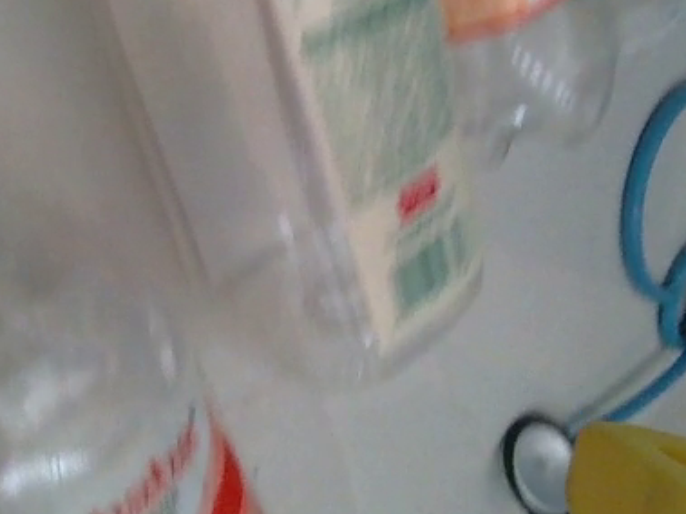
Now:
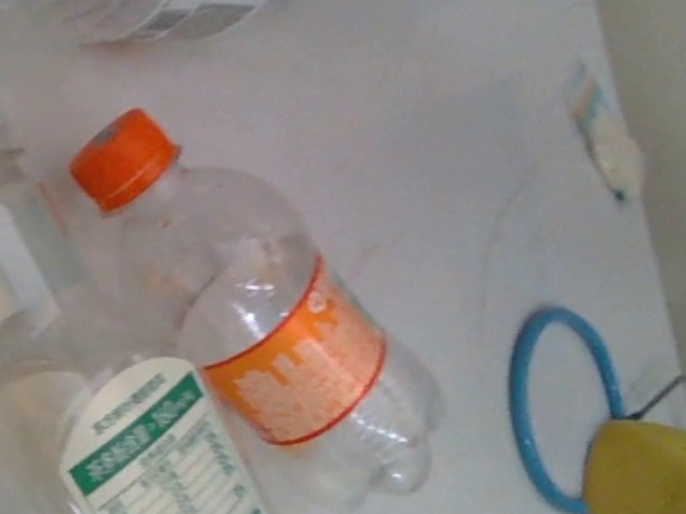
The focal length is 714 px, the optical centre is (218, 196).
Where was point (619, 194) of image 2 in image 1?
out of view
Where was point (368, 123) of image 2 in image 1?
out of view
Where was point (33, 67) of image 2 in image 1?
out of view
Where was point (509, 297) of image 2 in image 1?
[677, 47]
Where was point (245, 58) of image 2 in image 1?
out of view
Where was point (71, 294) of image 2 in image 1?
out of view
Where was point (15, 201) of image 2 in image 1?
out of view
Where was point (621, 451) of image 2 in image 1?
on the gripper
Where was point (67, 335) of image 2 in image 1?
out of view
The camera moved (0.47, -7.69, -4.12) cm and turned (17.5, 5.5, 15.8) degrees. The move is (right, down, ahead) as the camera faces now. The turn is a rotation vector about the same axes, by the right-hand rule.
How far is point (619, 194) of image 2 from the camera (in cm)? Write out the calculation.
Match in image 1: out of view, so can't triangulate
Depth ≈ 58.1 cm
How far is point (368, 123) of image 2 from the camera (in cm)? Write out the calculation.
Match in image 1: out of view, so can't triangulate
Depth ≈ 36.6 cm
